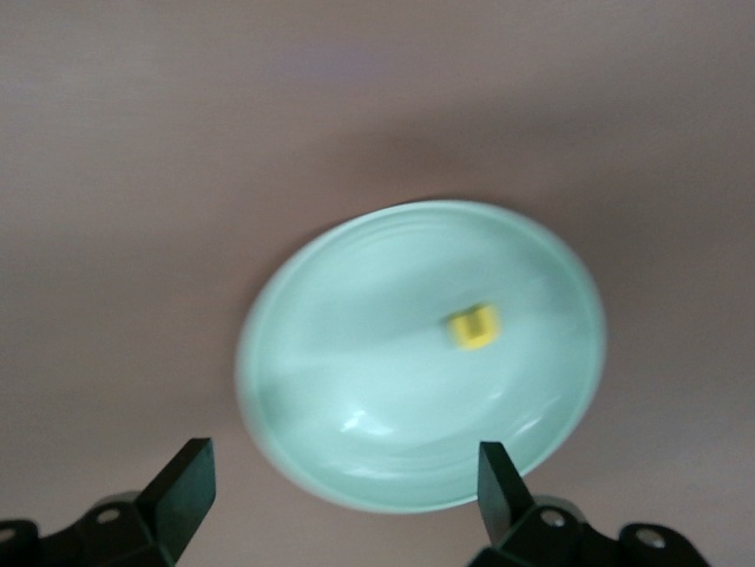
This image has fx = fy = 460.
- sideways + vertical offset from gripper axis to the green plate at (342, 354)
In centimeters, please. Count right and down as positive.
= (-1.0, -0.8)
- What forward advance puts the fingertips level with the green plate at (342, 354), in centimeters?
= 10.1
